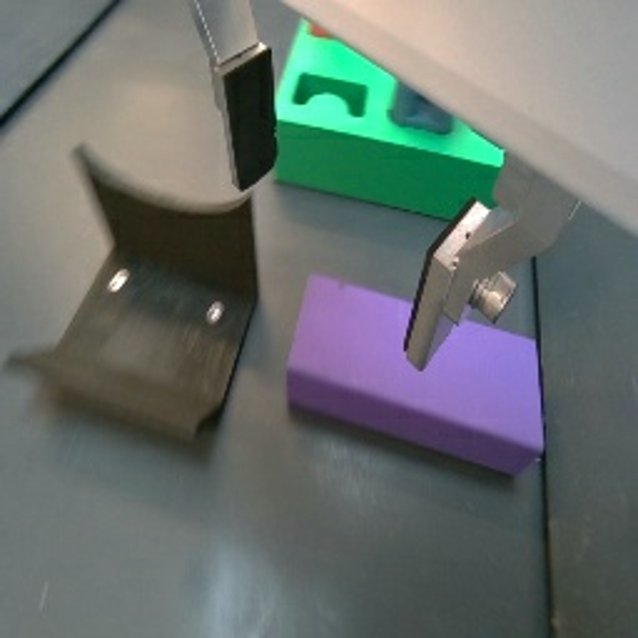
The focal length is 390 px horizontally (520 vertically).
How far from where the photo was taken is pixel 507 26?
6.1 cm

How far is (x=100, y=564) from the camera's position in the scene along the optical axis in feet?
0.698

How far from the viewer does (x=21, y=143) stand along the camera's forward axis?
360 millimetres

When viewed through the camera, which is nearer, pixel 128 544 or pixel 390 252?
pixel 128 544

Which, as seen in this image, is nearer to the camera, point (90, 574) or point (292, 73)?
point (90, 574)

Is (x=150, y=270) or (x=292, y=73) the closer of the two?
(x=150, y=270)

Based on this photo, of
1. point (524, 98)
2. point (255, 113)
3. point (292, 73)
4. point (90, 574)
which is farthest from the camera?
point (292, 73)

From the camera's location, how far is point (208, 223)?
0.838 ft

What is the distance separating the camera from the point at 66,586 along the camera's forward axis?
0.680ft

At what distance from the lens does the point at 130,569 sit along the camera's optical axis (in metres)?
0.212

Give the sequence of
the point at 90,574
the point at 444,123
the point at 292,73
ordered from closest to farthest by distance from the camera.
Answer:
1. the point at 90,574
2. the point at 444,123
3. the point at 292,73

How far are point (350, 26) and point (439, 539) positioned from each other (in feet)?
0.702

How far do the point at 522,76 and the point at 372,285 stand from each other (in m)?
0.245

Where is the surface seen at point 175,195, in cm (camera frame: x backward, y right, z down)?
(-34.0, -11.9, -8.1)

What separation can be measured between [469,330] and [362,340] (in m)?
0.070

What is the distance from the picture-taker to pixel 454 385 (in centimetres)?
23.1

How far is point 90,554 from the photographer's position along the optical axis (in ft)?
0.704

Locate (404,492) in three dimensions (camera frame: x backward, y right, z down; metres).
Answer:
(-0.237, 0.057, 0.080)

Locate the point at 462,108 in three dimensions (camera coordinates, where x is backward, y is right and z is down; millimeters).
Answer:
(-72, 28, -29)

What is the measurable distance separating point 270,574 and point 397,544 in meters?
0.074

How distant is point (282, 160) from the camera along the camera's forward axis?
337mm

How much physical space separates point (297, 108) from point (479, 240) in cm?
25.1

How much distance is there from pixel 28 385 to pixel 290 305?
18.1cm
